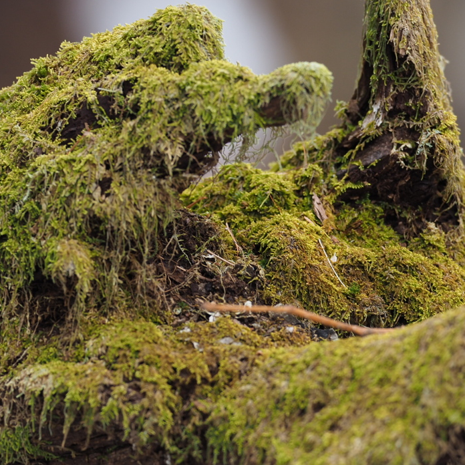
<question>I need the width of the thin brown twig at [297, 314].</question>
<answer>0.3 cm</answer>
